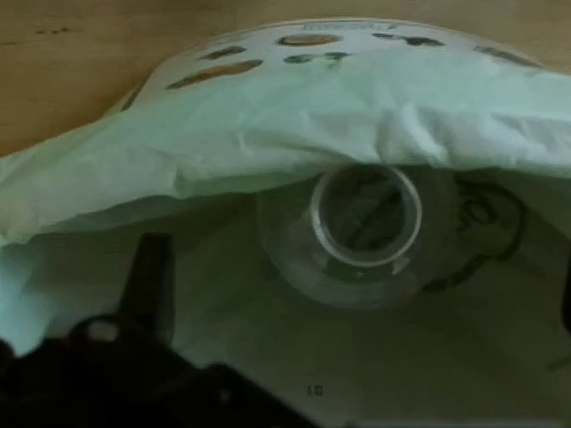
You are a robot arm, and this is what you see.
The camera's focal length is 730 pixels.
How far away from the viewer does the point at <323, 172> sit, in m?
~0.189 m

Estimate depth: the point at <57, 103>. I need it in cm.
~39.3 cm

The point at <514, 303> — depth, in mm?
~313 mm

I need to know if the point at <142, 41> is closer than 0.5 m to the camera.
yes

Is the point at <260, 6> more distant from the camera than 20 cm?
yes

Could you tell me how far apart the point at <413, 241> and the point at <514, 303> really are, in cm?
~13.5 cm

